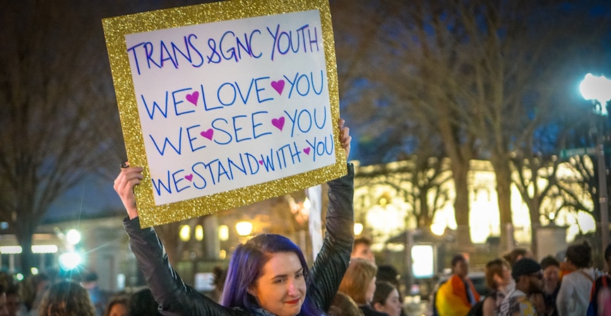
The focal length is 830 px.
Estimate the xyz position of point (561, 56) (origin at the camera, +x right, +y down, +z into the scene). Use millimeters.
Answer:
(6125, -2420, 19953)

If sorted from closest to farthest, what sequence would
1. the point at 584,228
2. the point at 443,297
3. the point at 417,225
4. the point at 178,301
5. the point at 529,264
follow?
the point at 178,301 → the point at 529,264 → the point at 443,297 → the point at 584,228 → the point at 417,225

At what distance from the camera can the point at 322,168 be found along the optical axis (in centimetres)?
338

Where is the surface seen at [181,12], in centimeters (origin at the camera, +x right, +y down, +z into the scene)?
(-46, -54, 310)

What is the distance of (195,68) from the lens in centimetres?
312

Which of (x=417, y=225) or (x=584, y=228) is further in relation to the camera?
(x=417, y=225)

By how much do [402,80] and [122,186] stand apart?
20.0 meters

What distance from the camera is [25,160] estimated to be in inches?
888

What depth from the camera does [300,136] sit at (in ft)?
10.9

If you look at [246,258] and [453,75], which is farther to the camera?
[453,75]

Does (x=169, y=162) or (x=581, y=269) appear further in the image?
(x=581, y=269)

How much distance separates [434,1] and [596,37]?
4.02m

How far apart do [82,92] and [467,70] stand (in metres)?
10.0

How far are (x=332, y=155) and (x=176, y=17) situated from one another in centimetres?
85

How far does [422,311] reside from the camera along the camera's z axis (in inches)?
810

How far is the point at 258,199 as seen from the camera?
3217 millimetres

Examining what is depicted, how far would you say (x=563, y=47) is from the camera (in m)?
20.0

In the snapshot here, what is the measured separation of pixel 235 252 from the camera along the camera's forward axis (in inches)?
122

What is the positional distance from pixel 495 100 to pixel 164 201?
1890 cm

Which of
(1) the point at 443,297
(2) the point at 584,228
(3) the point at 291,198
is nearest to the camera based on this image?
(1) the point at 443,297

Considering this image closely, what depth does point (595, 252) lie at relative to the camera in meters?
13.3

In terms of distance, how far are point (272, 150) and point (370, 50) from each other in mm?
18601

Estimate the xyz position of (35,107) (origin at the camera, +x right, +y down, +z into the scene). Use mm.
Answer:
(-7066, -1332, 21812)
